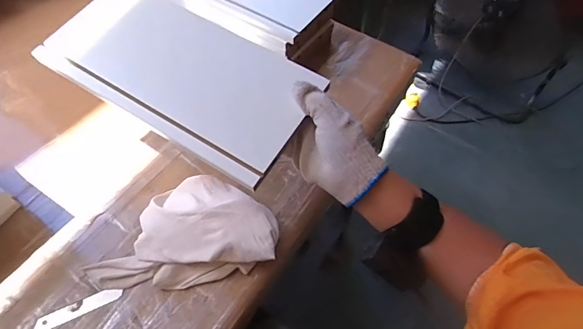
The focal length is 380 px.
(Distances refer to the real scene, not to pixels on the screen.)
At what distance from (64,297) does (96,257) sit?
5.3 centimetres

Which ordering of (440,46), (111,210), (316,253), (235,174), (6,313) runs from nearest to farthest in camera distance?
(235,174), (6,313), (111,210), (316,253), (440,46)

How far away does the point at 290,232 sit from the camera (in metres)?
0.501

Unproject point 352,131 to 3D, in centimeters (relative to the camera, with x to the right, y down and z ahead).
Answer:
(6.0, -3.3, 37.0)

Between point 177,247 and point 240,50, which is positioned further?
point 240,50

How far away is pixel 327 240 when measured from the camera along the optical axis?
4.333 feet

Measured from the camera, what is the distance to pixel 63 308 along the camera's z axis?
44.6 cm

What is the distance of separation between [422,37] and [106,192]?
6.237 ft

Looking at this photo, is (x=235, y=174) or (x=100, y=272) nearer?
(x=235, y=174)

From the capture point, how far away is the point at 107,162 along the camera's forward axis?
564 millimetres

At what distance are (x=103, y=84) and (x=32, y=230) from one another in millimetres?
245

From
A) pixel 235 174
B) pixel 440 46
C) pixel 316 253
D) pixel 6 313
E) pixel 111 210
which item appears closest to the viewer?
pixel 235 174

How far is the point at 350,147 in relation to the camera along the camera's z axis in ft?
1.195

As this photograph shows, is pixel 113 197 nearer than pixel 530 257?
No

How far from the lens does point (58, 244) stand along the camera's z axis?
490mm

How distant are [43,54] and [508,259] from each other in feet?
1.745

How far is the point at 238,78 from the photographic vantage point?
0.524 m

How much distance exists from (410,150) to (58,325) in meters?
1.531

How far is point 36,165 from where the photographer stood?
21.92 inches

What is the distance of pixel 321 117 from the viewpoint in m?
0.368

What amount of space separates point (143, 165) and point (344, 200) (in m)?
0.321

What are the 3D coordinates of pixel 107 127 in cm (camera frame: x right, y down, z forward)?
(-28.7, -5.7, 60.2)

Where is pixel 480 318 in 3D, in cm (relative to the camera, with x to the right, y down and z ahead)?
(17.3, 14.0, 34.0)
